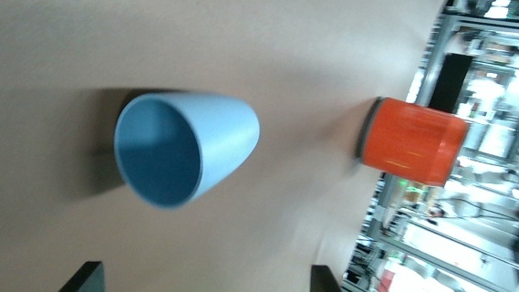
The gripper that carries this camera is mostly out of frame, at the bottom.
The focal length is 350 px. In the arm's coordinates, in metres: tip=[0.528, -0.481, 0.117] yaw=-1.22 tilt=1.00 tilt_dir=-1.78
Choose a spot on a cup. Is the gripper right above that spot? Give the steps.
Cup: pixel (186, 147)
Where the gripper would land: (64, 191)
Gap right in the picture ≈ 0.098 m
Gap up in the picture ≈ -0.010 m (measured parallel to the ground, though from here the point appears above the landing spot)
Picture right, in the arm's axes = (cos(yaw), sin(yaw)) = (cos(-1.22), sin(-1.22)) = (0.344, -0.939)
Picture up, in the arm's axes = (-sin(yaw), cos(yaw)) = (0.939, 0.344)
Move = gap right × picture right + gap up × picture up = 0.098 × (0.344, -0.939) + (-0.010) × (0.939, 0.344) = (0.024, -0.095) m
Target = tip + move = (0.528, -0.481) + (0.024, -0.095) = (0.552, -0.576) m
Distance to move = √(0.024² + (-0.095)²) = 0.098 m
Lined up (within 0.02 m)? 0.098 ≥ 0.02, so no
